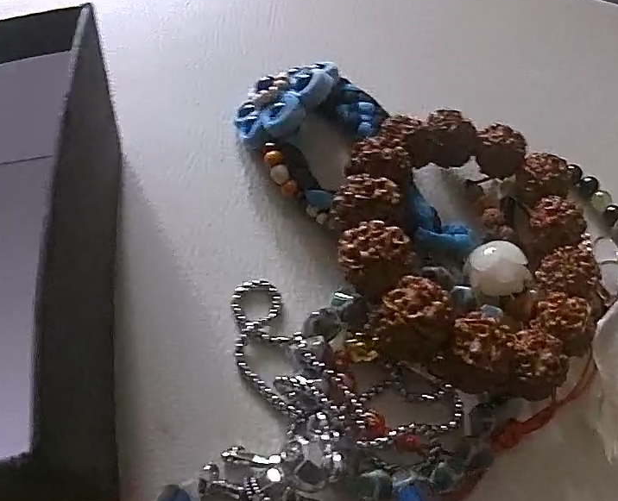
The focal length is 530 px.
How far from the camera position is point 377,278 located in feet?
0.426

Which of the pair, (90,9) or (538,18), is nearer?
(90,9)

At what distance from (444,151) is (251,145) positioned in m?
0.061

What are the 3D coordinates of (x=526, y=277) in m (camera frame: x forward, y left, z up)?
(0.145, -0.063, -0.006)

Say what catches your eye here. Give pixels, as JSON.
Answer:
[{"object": "silver ball chain", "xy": [288, 362]}]

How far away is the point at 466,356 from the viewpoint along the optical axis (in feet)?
0.388

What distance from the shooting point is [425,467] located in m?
0.122

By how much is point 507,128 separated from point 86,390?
14.8 centimetres

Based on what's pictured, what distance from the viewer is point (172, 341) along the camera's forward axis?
0.137 m

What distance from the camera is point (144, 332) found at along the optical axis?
0.137m

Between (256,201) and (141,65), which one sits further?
(141,65)

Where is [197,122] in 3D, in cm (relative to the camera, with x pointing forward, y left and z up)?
(17.8, 3.8, 4.5)

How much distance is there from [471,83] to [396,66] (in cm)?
3.2

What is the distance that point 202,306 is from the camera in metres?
0.143

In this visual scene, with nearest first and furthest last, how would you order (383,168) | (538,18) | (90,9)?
1. (90,9)
2. (383,168)
3. (538,18)

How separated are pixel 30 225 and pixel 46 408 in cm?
9.4

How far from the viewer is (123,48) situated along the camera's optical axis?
198 mm

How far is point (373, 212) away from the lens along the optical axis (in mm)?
140
